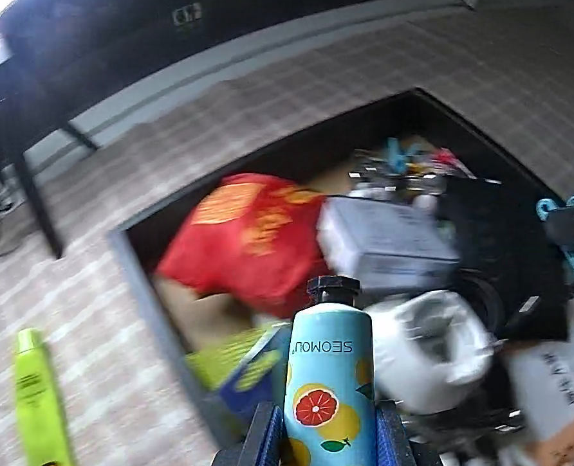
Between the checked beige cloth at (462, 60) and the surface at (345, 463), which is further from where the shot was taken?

checked beige cloth at (462, 60)

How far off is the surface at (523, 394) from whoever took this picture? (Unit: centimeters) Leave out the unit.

18.6

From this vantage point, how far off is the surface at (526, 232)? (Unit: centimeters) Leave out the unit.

24.5

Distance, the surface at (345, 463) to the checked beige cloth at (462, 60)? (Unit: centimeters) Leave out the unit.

56.5

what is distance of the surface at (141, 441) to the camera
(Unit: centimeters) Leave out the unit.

22.8

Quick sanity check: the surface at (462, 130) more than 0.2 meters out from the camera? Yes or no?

yes

